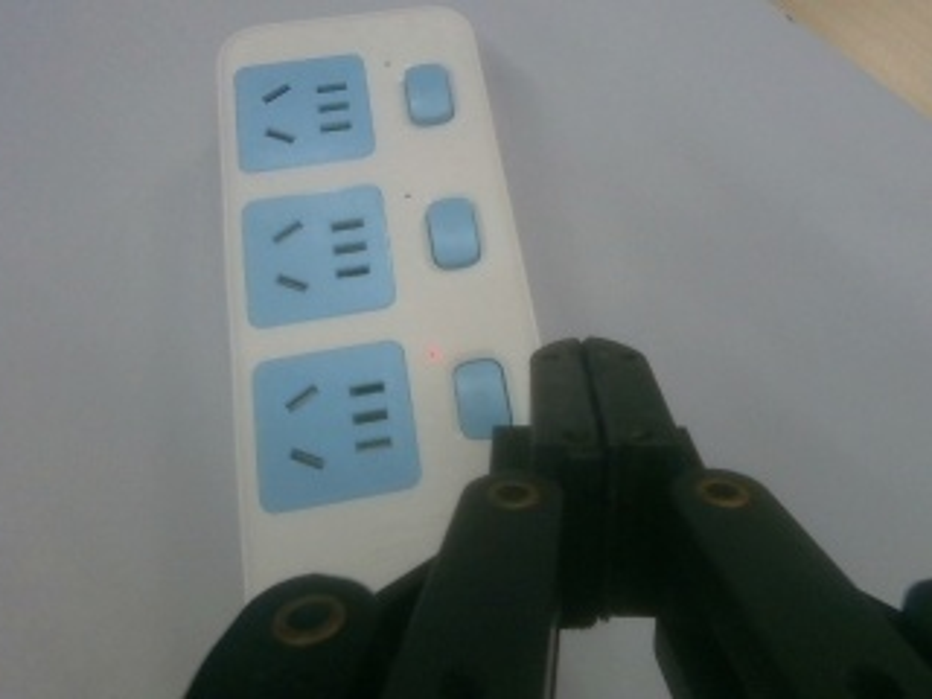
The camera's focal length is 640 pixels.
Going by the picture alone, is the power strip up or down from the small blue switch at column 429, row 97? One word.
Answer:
down
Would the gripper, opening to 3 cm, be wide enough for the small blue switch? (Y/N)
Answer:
Y
